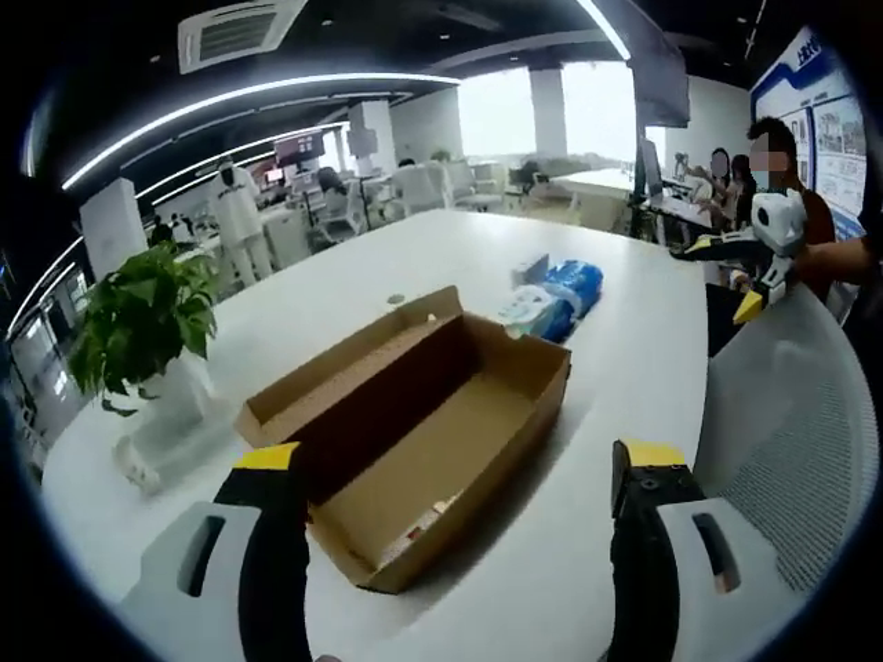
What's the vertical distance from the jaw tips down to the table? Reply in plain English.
The fingertips are 7.1 in off the table.
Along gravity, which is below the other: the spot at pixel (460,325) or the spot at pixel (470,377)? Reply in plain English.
The one that's lower is the spot at pixel (470,377).
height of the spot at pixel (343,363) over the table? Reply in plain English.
Relative to the table, the height of the spot at pixel (343,363) is 0.8 in.
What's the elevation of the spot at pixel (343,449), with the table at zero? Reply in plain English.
The spot at pixel (343,449) is 1.5 in above the table.
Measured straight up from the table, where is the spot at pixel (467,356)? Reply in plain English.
The spot at pixel (467,356) is 1.1 in above the table.
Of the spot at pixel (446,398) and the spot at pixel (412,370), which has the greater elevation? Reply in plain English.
Of the spot at pixel (446,398) and the spot at pixel (412,370), the spot at pixel (412,370) is higher.
